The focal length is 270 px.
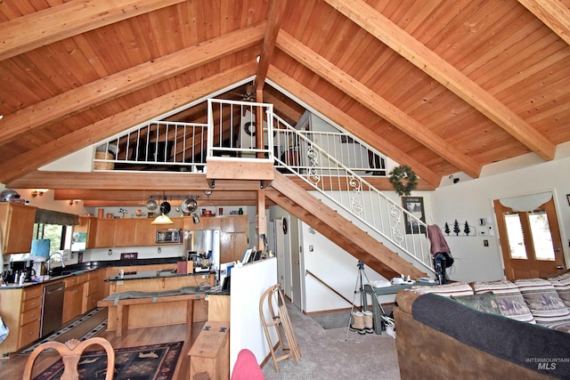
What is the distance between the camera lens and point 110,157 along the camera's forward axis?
5047 millimetres

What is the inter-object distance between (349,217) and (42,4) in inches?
213

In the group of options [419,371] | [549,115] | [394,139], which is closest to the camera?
[419,371]

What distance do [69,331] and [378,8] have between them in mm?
6757

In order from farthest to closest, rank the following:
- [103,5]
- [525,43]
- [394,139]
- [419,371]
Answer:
[394,139] → [525,43] → [103,5] → [419,371]

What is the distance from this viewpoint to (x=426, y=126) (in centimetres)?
485

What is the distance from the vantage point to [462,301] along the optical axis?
2.46 metres

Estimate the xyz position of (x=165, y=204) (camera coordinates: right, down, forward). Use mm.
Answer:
(-2348, 279, 5293)

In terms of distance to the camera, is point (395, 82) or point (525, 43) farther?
point (395, 82)

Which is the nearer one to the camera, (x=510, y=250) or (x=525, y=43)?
(x=525, y=43)

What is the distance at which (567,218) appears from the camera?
3.79 m

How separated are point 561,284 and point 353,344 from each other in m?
2.47

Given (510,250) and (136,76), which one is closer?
(136,76)

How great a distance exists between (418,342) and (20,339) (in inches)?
195

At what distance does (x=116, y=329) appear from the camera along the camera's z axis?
438 cm

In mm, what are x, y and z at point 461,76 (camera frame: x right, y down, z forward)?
(2397, -1546, 3662)

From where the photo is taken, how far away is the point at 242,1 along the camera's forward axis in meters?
3.60

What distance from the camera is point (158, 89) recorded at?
443 centimetres

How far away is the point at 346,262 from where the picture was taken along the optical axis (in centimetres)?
562

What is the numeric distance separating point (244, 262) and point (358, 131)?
3.80 metres

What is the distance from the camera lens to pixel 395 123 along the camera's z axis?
4.79m

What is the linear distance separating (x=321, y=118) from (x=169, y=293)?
4.62 m

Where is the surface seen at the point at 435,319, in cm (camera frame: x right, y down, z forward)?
(113, 96, 202)
